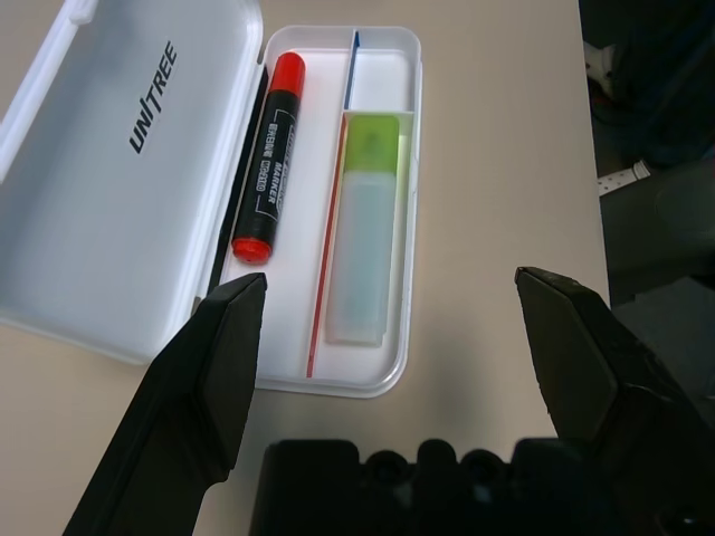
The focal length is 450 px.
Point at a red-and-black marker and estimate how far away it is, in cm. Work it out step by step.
Location: (261, 203)
Edges: (254, 153), (290, 162)
Apparent size = √((290 − 254)² + (162 − 153)²) = 37 px
True size ≈ 1.7 cm
Distance from the camera = focal length × true size ÷ apparent size = 450 × 1.7 ÷ 37 = 20.7 cm
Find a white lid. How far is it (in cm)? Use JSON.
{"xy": [110, 228], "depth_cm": 15.0}
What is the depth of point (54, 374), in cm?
18.2
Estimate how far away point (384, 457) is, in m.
0.065
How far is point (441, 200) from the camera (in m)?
0.211
